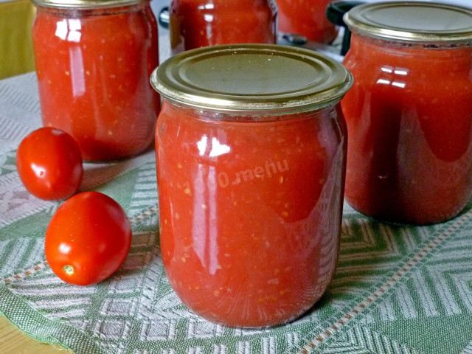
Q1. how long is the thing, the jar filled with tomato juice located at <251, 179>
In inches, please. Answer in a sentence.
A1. It measures roughly 4.9 inches.

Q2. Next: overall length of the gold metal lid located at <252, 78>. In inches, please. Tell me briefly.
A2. Around 3.5 inches, longest side.

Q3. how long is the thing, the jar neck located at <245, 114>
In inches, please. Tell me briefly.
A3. Around 2.9 inches, longest side.

